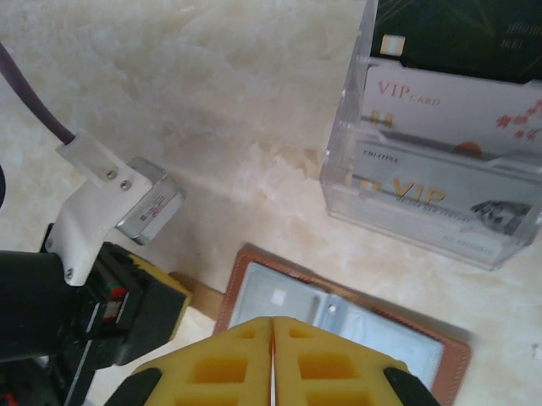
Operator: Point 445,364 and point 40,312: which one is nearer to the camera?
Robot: point 40,312
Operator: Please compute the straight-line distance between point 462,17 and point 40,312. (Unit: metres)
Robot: 0.246 meters
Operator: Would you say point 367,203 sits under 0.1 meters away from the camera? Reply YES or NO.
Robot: NO
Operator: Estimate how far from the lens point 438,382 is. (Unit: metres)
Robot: 0.190 meters
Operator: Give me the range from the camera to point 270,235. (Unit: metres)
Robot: 0.245 meters
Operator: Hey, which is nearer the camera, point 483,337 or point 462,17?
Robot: point 462,17
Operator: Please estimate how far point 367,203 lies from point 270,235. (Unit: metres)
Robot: 0.074 meters
